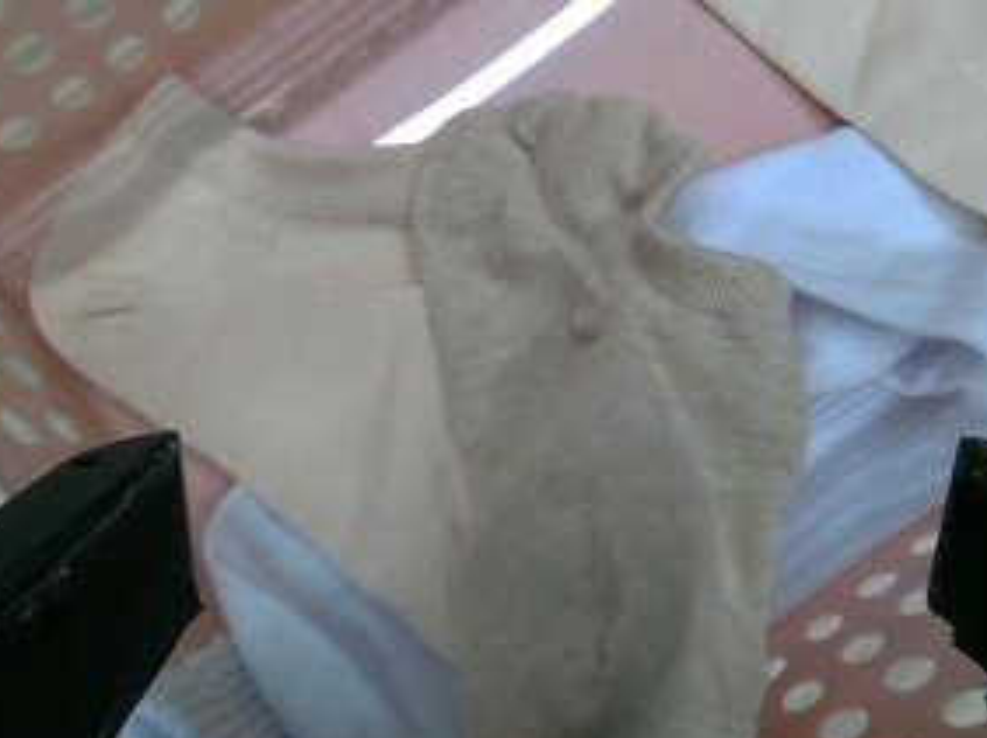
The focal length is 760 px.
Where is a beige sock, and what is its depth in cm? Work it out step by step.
Pixel: (614, 341)
Edges: (471, 482), (798, 449)
Size in the image = sqrt((798 - 471)^2 + (482 - 449)^2) = 329 px
Physical size ≈ 6.6 cm
Distance = focal length * physical size / size in the image = 760 * 6.6 / 329 = 15.2 cm
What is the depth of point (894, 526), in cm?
17.6
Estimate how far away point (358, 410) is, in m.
0.175
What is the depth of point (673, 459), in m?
0.137
